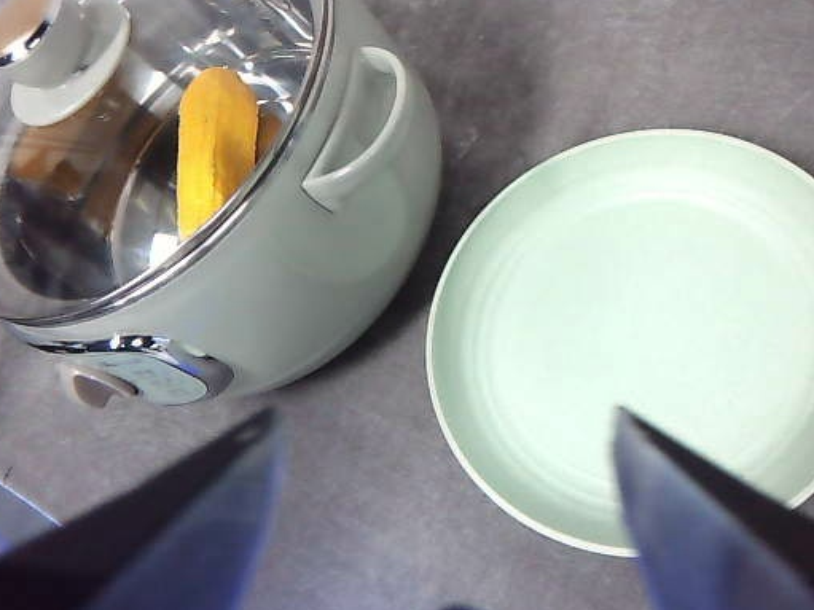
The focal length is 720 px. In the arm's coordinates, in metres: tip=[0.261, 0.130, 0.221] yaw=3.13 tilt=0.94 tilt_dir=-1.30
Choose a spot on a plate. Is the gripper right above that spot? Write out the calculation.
Plate: pixel (658, 327)
Where the gripper would land: (625, 580)
Gap right in the picture ≈ 0.030 m
Gap up in the picture ≈ 0.108 m
Picture right, in the arm's axes = (cos(yaw), sin(yaw)) = (cos(3.13), sin(3.13)) = (-1.000, 0.012)
Picture up, in the arm's axes = (-sin(yaw), cos(yaw)) = (-0.012, -1.000)
Move = gap right * picture right + gap up * picture up = 0.030 * (-1.000, 0.012) + 0.108 * (-0.012, -1.000) = (-0.031, -0.108) m
New position = tip + move = (0.261, 0.130) + (-0.031, -0.108) = (0.230, 0.022) m
Length of the move = sqrt((-0.031)^2 + (-0.108)^2) = 0.112 m
Lined up (within 0.02 m)? 0.112 >= 0.02, so no
